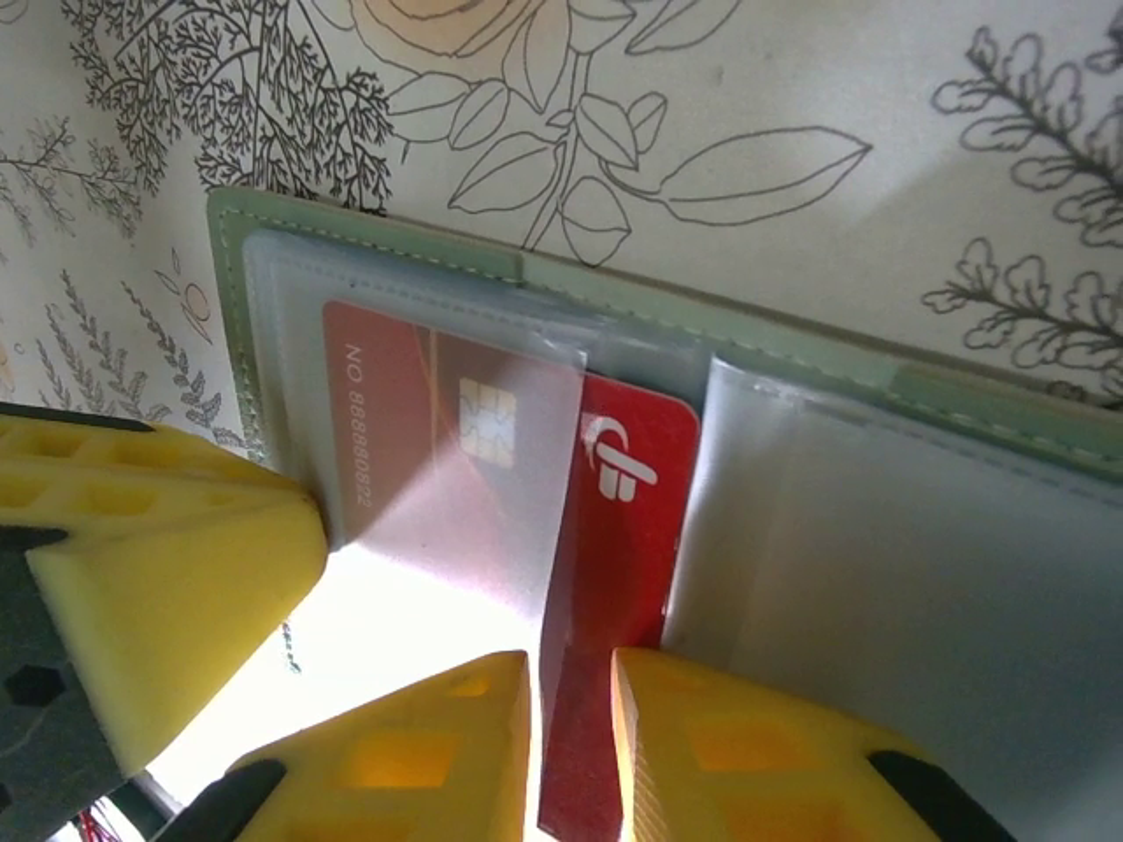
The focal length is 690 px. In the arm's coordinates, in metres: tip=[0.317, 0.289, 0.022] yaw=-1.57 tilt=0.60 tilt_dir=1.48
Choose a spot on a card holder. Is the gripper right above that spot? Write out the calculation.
Card holder: at (825, 395)
Where the gripper would land: (592, 662)
Gap right in the picture ≈ 0.026 m
Gap up in the picture ≈ 0.044 m
Picture right, in the arm's axes = (cos(yaw), sin(yaw)) = (cos(-1.57), sin(-1.57)) = (0.001, -1.000)
Picture up, in the arm's axes = (-sin(yaw), cos(yaw)) = (1.000, 0.001)
Move = gap right * picture right + gap up * picture up = 0.026 * (0.001, -1.000) + 0.044 * (1.000, 0.001) = (0.044, -0.026) m
Goal = tip + move = (0.317, 0.289) + (0.044, -0.026) = (0.361, 0.263) m
Distance to move = sqrt(0.044^2 + (-0.026)^2) = 0.051 m
Lined up (within 0.02 m)? 0.051 >= 0.02, so no
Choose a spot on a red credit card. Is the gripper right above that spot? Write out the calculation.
Red credit card: at (623, 509)
Where the gripper would land: (592, 662)
Gap right in the picture ≈ 0.005 m
Gap up in the picture ≈ 0.026 m
Picture right, in the arm's axes = (cos(yaw), sin(yaw)) = (cos(-1.57), sin(-1.57)) = (0.001, -1.000)
Picture up, in the arm's axes = (-sin(yaw), cos(yaw)) = (1.000, 0.001)
Move = gap right * picture right + gap up * picture up = 0.005 * (0.001, -1.000) + 0.026 * (1.000, 0.001) = (0.026, -0.005) m
Goal = tip + move = (0.317, 0.289) + (0.026, -0.005) = (0.343, 0.284) m
Distance to move = sqrt(0.026^2 + (-0.005)^2) = 0.026 m
Lined up (within 0.02 m)? 0.026 >= 0.02, so no
